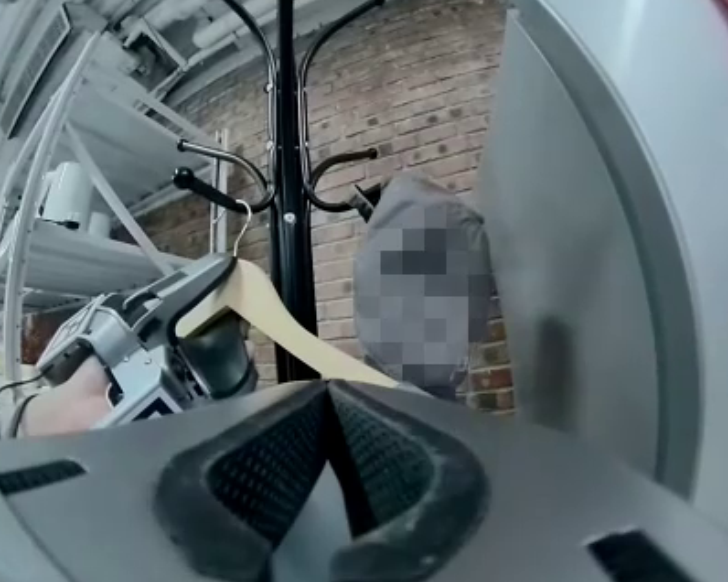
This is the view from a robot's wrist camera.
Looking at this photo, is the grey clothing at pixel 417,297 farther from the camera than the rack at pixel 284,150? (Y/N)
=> N
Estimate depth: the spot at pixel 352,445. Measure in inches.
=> It's roughly 3.9 in from the lens.
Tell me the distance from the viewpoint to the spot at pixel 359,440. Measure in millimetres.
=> Its depth is about 95 mm.
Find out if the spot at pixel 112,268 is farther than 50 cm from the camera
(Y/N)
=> Y
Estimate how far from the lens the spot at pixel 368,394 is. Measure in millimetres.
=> 103 mm, roughly.
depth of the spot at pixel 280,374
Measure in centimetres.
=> Somewhere near 31.3 cm.
